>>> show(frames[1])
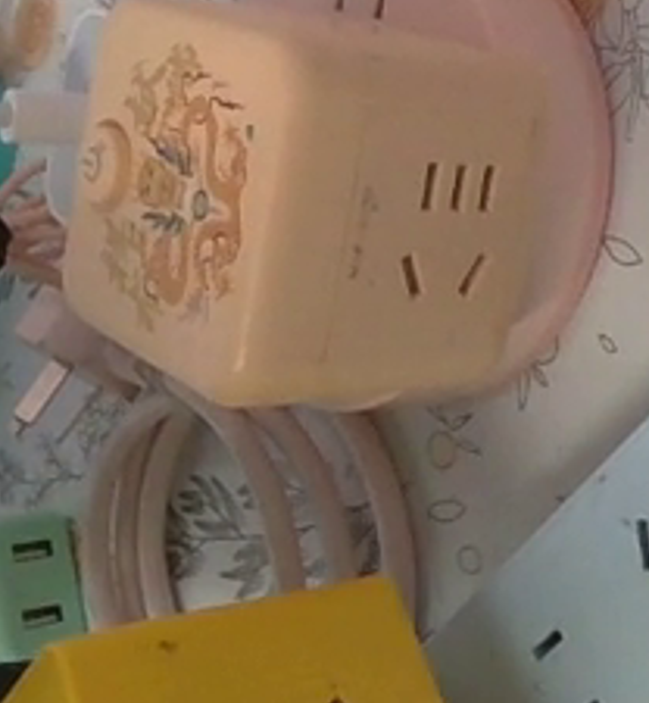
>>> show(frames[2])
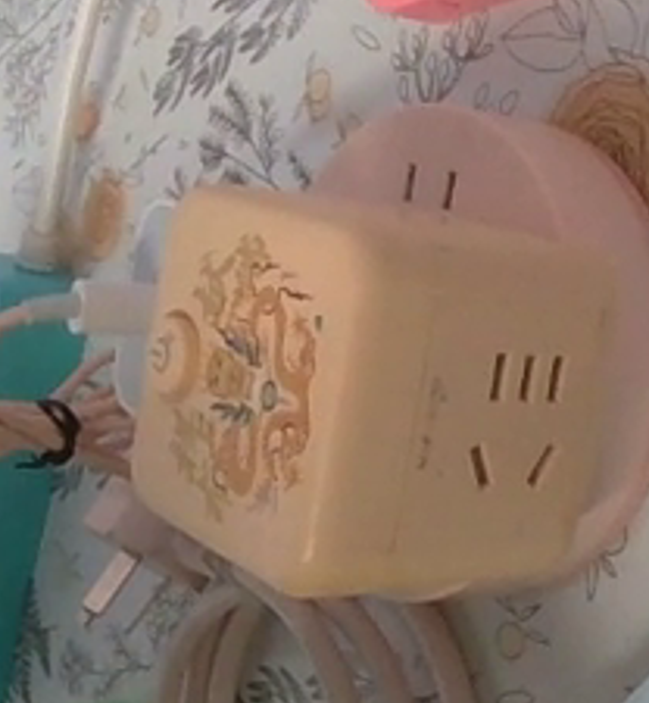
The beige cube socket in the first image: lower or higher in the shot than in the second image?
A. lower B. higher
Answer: B
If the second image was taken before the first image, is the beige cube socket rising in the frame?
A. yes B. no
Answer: A
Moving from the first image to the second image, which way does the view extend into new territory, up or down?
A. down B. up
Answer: B
